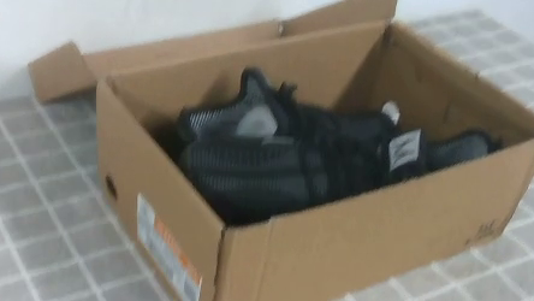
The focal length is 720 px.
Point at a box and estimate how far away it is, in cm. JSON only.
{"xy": [241, 278], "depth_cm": 52.5}
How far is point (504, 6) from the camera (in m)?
1.079
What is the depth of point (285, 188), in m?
0.565
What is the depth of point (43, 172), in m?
0.722
